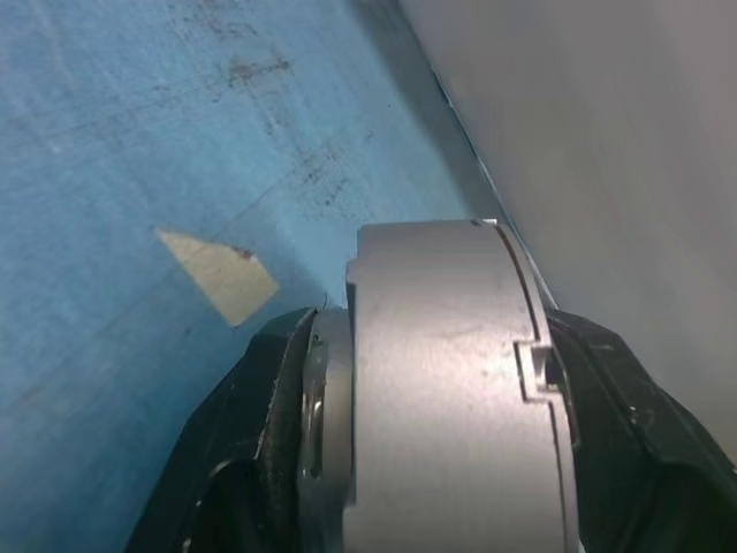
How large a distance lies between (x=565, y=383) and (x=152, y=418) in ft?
0.25

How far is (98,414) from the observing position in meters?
0.08

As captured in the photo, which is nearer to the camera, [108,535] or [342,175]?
[108,535]

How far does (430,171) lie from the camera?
36.5 centimetres

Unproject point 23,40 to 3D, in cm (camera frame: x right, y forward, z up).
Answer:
(-7.8, 10.2, 5.5)

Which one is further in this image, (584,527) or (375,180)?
(375,180)

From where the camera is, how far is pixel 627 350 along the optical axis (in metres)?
0.07

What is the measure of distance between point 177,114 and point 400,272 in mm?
101

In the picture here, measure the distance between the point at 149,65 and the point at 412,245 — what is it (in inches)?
4.28

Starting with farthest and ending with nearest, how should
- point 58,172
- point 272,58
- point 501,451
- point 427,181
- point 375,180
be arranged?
point 427,181 > point 375,180 > point 272,58 > point 58,172 > point 501,451

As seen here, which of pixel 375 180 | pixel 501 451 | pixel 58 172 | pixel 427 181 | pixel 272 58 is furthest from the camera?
pixel 427 181

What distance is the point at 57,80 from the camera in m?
0.10

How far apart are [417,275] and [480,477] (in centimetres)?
3.1

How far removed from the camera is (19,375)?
2.91 inches

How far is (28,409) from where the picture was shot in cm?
7.3

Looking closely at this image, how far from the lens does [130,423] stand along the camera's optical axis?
0.275 feet

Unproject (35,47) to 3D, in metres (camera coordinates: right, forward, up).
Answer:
(-0.077, 0.103, 0.054)

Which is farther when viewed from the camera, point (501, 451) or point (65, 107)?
point (65, 107)

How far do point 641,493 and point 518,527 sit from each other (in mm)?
18

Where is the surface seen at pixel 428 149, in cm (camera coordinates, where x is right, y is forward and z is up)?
(5.2, 38.1, 11.1)

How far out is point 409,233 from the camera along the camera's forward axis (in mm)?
85

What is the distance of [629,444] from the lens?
2.46 inches
